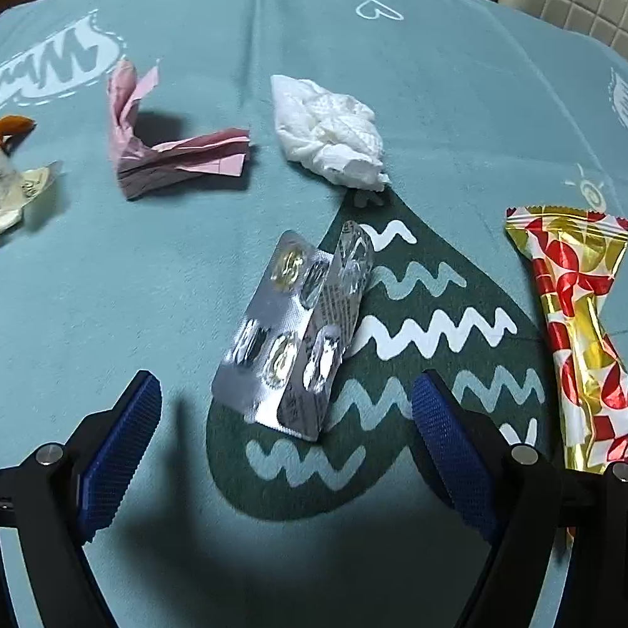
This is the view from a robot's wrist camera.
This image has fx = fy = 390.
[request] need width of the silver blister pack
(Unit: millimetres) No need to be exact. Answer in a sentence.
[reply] Width-wise, the silver blister pack comes in at 40 millimetres.
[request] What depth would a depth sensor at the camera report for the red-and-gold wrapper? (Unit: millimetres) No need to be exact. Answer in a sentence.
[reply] In camera coordinates, the red-and-gold wrapper has a depth of 145 millimetres.
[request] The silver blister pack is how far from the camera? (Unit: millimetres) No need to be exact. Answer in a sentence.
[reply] As far as I can tell, the silver blister pack is 134 millimetres from the camera.
